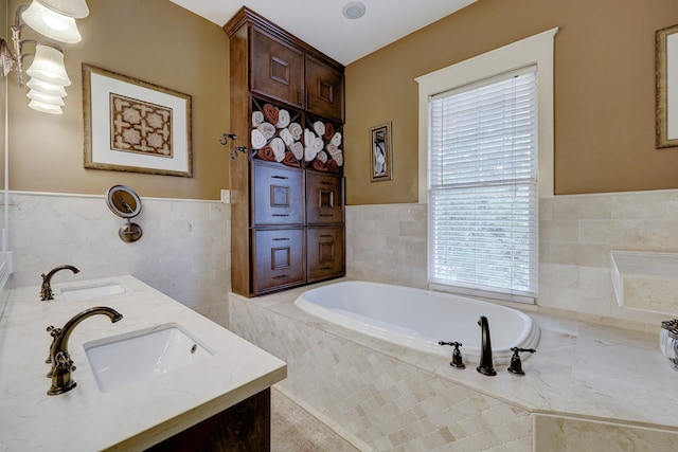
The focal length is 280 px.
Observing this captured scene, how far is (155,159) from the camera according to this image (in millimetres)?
2113

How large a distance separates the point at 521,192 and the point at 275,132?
207 cm

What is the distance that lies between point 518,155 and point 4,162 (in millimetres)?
3168

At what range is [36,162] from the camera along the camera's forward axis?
5.45 ft

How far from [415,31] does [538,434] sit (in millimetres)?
2982

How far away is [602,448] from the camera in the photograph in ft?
3.07

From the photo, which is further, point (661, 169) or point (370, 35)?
point (370, 35)

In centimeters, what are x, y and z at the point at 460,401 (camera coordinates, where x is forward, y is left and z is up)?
(116, -50, -73)

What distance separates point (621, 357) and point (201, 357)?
187 centimetres

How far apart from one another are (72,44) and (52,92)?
44 cm

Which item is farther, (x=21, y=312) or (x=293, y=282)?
(x=293, y=282)

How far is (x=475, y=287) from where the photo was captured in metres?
2.26

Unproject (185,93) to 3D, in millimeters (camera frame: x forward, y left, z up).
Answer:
(2283, 1253, 1084)

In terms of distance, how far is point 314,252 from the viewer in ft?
9.37

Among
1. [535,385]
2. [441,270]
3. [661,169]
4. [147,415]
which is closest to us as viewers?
[147,415]

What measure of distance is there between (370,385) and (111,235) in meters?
1.94

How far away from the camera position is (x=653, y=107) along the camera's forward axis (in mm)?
1603

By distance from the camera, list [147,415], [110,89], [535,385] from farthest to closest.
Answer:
[110,89] > [535,385] > [147,415]

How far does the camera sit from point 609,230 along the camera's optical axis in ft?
5.62

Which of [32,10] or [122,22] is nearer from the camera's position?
[32,10]

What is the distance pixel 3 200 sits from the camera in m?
1.50

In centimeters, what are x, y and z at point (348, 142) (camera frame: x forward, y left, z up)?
(316, -10, 95)

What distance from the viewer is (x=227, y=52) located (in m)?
2.54
